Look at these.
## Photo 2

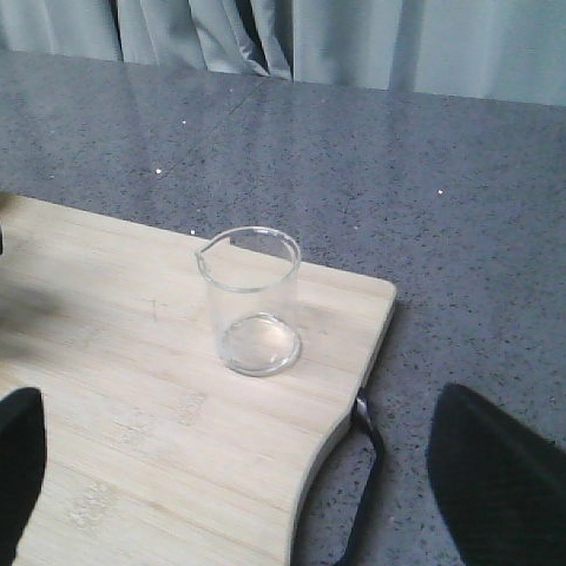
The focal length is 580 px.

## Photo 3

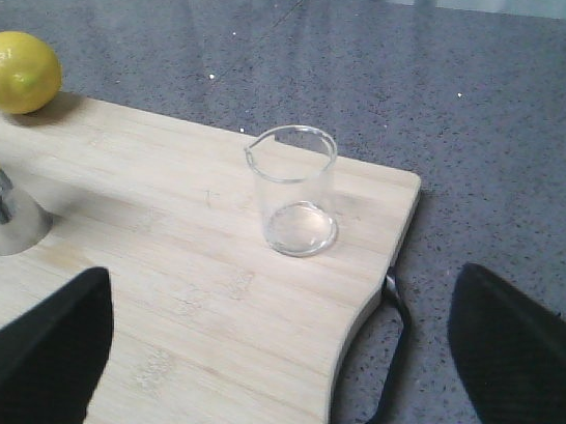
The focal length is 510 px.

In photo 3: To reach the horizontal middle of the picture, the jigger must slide right.
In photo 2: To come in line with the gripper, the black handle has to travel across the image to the left.
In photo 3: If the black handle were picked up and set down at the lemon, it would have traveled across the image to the left.
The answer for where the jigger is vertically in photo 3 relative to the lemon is down.
